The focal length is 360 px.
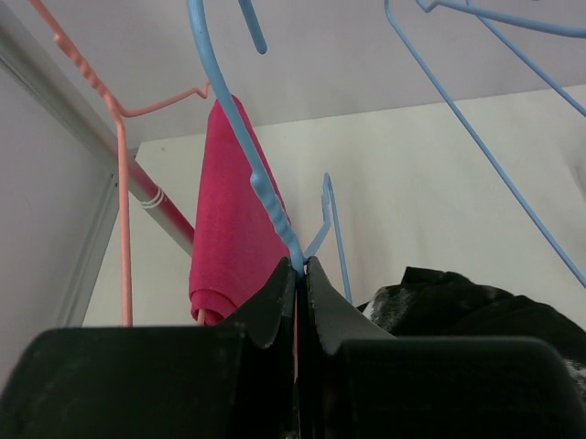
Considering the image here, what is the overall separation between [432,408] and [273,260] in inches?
13.30

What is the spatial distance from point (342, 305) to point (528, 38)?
621 mm

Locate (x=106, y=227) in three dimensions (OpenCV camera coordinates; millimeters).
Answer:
(-362, 14, 674)

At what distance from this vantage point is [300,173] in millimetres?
620

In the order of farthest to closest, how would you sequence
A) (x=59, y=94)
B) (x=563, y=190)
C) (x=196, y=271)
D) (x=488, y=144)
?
(x=488, y=144) → (x=563, y=190) → (x=196, y=271) → (x=59, y=94)

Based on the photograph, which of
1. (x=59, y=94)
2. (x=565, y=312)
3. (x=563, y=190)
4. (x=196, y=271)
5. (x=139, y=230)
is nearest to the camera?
(x=59, y=94)

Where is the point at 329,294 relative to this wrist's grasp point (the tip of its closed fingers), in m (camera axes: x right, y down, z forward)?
(0.008, 0.002, -0.048)

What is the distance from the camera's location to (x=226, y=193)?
0.990ft

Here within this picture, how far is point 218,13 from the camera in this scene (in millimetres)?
510

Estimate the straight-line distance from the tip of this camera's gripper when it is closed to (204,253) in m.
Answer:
0.135

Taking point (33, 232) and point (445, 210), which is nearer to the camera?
point (445, 210)

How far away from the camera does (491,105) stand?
0.609 metres

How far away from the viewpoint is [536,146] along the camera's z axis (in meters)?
0.551

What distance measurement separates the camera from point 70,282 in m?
0.636

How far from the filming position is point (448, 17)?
504mm

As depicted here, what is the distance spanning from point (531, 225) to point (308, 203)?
0.324m

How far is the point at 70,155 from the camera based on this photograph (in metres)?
0.670

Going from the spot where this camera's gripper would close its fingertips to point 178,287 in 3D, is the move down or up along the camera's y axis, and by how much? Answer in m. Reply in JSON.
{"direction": "down", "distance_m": 0.086}

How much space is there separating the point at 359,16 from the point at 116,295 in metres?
0.565

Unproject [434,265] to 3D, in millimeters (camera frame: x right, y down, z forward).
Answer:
(189, 63, 493)

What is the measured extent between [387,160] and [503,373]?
59.1 centimetres

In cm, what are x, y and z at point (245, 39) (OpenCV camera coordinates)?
(-7.9, -27.6, 54.4)

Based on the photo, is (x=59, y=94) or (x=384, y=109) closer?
(x=59, y=94)

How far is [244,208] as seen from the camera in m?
0.314

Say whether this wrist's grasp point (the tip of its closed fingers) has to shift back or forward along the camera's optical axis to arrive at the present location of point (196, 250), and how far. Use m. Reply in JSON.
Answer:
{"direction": "forward", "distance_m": 0.120}

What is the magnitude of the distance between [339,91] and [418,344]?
637 mm
